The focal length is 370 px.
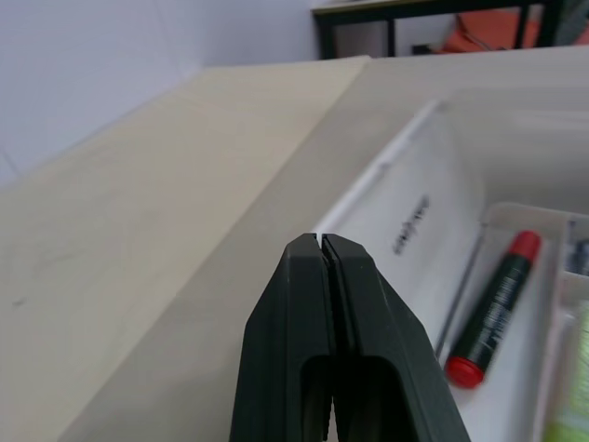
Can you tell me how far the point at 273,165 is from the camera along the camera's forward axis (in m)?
0.42

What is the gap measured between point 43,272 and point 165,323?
0.18m

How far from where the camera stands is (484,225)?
24.6cm

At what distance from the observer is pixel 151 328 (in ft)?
0.90

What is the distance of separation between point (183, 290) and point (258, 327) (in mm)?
254

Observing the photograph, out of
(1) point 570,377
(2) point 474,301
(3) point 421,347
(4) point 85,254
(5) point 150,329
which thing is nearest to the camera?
(3) point 421,347

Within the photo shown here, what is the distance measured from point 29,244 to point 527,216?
485 mm

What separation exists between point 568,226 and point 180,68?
0.81m

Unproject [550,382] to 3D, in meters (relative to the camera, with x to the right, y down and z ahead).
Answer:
(0.114, 0.073, 0.161)

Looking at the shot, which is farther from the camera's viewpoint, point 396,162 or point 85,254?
point 85,254

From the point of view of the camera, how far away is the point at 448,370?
17.1cm

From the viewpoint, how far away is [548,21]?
949mm

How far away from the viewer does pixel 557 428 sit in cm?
14.3

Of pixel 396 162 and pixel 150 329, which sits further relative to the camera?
pixel 150 329

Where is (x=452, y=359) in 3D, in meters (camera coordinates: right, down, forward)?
(0.075, 0.066, 0.171)

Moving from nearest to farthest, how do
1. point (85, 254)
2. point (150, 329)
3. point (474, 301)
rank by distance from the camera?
point (474, 301) < point (150, 329) < point (85, 254)

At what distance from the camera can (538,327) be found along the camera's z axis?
187 millimetres

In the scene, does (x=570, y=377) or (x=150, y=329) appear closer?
(x=570, y=377)

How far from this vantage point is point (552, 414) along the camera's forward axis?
14.9 cm

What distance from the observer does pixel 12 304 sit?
32.7cm

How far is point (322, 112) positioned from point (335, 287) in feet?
1.56

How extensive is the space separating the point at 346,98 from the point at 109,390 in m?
0.47

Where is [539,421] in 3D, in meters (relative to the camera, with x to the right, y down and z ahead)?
(0.104, 0.085, 0.152)
